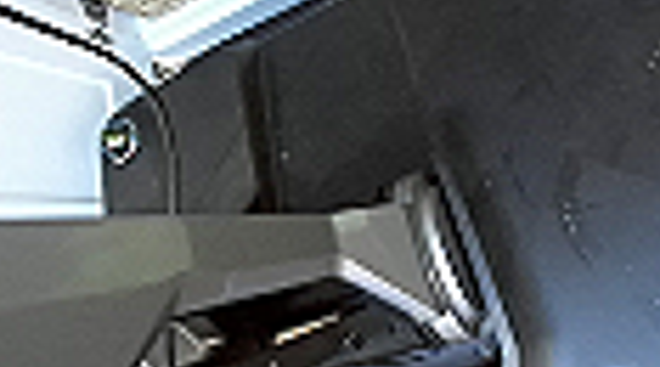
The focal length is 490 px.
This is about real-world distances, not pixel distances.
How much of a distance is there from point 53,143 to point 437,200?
0.55 m

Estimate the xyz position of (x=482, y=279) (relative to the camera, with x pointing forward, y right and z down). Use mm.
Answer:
(356, 111, 69)

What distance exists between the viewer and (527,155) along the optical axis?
38.2 cm

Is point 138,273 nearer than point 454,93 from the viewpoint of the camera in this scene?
Yes

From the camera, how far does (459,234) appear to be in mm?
363

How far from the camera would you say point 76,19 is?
0.74m

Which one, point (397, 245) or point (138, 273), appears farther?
point (397, 245)

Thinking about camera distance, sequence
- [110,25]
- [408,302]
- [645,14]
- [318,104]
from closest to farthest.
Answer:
[408,302], [645,14], [318,104], [110,25]

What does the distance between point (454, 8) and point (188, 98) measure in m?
0.32

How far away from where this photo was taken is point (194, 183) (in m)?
0.55

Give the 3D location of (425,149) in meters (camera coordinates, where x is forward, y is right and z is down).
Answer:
(0.449, 0.089, -0.031)

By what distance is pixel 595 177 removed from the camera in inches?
14.03

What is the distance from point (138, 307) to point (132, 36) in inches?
31.67

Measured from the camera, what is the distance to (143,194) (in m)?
0.58

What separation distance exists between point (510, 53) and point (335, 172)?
0.20 m

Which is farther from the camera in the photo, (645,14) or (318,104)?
(318,104)

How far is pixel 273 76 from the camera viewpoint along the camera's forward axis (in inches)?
22.54

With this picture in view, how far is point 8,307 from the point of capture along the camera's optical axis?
0.381 ft

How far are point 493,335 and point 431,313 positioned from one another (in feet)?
0.32

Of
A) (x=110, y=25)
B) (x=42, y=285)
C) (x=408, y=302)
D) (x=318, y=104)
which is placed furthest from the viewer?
(x=110, y=25)

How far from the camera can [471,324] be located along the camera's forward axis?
1.111 feet

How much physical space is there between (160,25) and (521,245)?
72.4 centimetres

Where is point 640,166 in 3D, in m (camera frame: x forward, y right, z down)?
(0.343, 0.224, -0.012)
